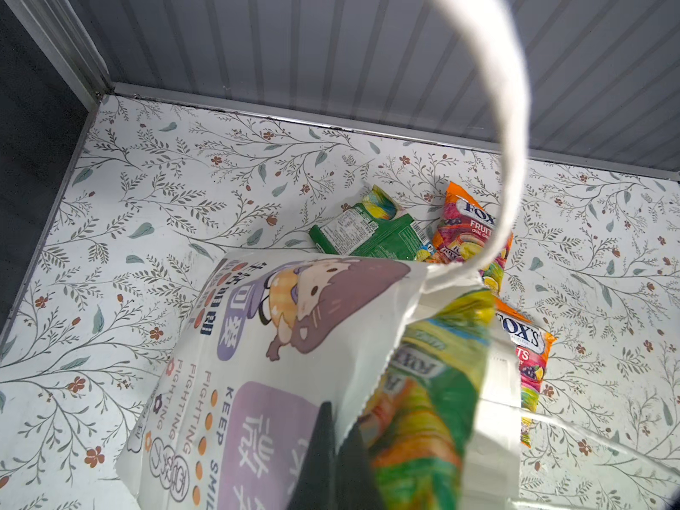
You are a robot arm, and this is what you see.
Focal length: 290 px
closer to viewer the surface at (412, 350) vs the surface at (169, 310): The surface at (412, 350)
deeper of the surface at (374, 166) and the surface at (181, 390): The surface at (374, 166)
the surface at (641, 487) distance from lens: 394 millimeters
